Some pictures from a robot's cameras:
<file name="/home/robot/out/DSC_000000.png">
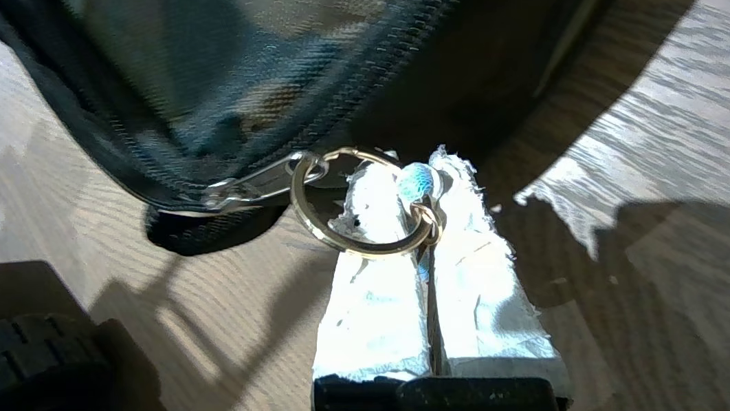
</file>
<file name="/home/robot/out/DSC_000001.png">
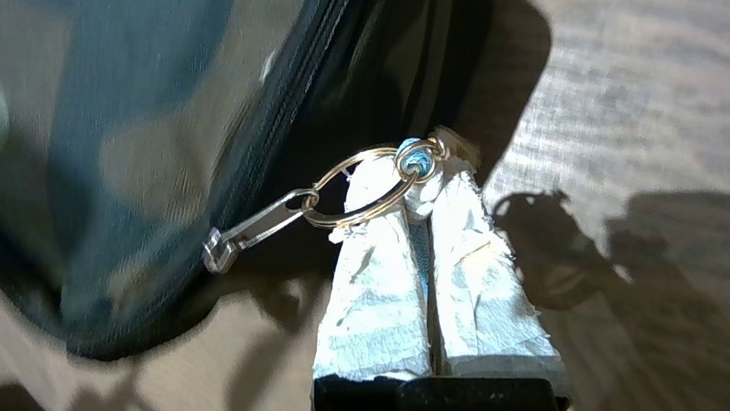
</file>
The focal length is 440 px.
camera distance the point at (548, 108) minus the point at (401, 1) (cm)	12.0
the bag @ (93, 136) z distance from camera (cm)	15.2
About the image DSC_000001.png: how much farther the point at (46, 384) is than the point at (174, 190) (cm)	27.6
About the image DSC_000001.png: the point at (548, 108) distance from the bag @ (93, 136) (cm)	22.5
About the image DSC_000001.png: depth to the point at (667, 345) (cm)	23.1
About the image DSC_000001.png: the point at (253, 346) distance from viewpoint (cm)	33.1
